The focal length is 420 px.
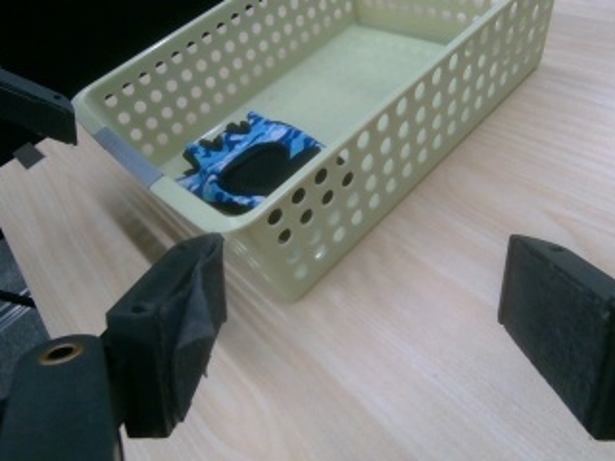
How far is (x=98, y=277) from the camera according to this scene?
30.2cm

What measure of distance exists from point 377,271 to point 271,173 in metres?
0.10

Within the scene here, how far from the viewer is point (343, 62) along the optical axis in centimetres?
38.9

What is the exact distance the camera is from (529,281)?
0.09 meters

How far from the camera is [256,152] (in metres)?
0.30

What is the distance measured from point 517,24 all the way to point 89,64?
1.05 metres

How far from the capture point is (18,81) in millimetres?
207

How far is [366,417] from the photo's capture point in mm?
195

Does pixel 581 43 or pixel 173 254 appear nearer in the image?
pixel 173 254

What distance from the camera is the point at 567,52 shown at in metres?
0.31

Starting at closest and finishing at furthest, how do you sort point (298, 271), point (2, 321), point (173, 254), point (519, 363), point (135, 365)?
point (135, 365)
point (173, 254)
point (519, 363)
point (298, 271)
point (2, 321)

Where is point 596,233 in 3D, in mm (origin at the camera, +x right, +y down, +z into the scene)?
(156, 2, 217)

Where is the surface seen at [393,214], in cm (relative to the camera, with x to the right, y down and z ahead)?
(5.4, -1.0, 26.3)

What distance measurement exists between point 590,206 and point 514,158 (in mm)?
55

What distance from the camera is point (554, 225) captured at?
0.746 feet

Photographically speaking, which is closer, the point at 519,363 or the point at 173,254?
the point at 173,254

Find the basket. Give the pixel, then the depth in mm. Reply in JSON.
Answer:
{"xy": [350, 221], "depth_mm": 237}

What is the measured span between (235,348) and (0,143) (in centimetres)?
118.6
